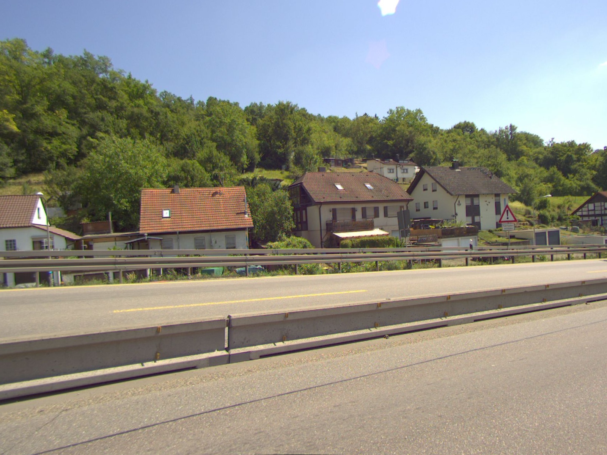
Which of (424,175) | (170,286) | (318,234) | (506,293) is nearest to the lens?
(506,293)

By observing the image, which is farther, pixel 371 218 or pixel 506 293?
pixel 371 218

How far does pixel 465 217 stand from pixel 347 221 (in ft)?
89.8

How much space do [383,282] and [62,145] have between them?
65.0 metres

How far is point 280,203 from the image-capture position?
38085 millimetres

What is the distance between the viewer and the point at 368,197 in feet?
139

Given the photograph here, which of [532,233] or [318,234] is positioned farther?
[532,233]

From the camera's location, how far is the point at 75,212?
43.0 metres

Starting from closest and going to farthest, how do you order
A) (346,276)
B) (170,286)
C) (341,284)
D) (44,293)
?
1. (44,293)
2. (170,286)
3. (341,284)
4. (346,276)

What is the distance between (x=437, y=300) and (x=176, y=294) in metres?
5.58

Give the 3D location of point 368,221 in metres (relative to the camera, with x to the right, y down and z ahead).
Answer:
(7.09, -0.60, 40.91)

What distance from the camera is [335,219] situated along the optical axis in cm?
4009

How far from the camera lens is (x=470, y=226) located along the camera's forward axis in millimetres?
47724

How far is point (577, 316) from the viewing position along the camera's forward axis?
675cm

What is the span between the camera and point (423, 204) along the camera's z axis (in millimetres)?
62309

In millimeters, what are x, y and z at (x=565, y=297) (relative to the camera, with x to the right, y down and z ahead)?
(5644, 1447, 8092)

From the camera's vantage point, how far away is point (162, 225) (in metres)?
35.3

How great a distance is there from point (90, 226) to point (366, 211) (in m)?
30.3

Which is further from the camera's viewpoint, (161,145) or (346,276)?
(161,145)

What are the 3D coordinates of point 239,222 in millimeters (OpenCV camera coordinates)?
(-6407, -519, 37448)

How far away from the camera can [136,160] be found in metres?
45.2

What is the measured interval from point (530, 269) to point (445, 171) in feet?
161

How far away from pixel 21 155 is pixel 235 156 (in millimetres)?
34204
